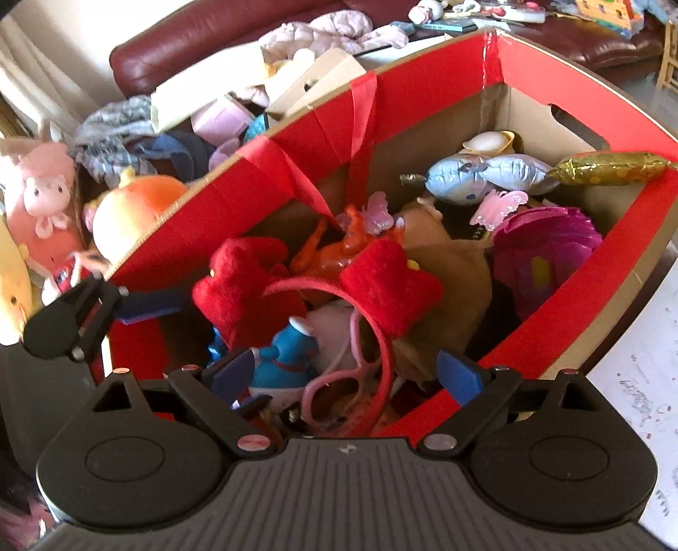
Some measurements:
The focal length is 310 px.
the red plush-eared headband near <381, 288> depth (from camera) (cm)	20.6
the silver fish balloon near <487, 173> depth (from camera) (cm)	26.6
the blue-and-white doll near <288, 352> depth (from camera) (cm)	23.2
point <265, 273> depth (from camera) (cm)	23.8
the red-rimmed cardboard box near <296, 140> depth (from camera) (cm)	25.6
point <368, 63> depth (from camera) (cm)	53.1
